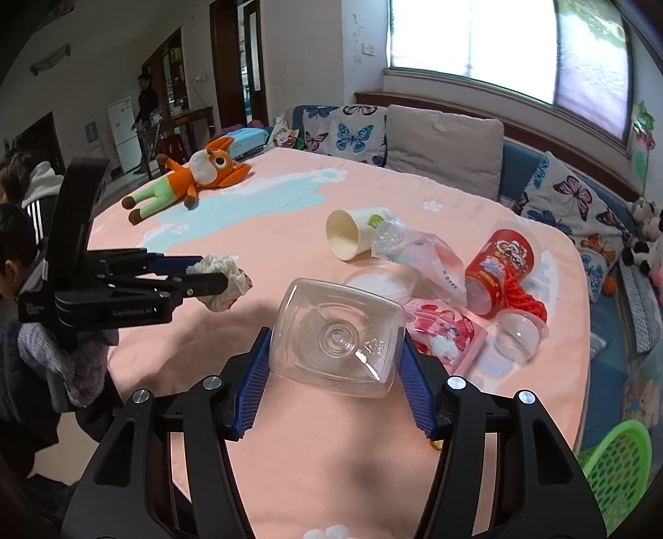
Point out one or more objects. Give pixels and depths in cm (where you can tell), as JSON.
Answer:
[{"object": "clear dome", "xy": [519, 333]}, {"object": "red cup", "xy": [499, 264], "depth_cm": 24.8}, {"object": "empty clear juice bottle", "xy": [335, 336]}, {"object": "green basket", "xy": [613, 468]}]

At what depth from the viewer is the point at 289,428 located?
0.621 feet

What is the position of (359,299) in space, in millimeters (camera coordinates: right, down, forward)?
(12, 15, 118)

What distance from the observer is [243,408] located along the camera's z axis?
0.07 m

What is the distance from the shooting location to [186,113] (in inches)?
81.22

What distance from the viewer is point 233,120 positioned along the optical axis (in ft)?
7.64

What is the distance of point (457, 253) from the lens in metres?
0.36

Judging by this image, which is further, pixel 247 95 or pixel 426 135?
pixel 247 95

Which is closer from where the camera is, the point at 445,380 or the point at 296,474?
the point at 445,380

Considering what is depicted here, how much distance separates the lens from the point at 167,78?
94.71 inches

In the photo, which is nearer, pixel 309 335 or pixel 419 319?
pixel 309 335

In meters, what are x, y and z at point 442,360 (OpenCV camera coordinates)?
(0.094, 0.081, 0.196)

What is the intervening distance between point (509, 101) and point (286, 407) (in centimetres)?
200.9

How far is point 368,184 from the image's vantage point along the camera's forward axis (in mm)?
540

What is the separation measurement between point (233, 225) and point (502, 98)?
1.87m

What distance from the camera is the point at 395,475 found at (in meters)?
0.15

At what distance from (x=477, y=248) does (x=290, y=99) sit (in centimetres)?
186.9

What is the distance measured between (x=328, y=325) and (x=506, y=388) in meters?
0.23
